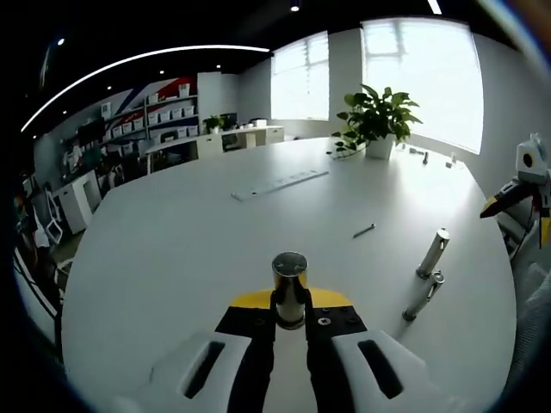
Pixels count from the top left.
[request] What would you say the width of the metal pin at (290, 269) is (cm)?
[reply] Approx. 1.7 cm.
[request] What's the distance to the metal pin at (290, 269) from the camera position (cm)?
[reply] Approx. 9.7 cm.
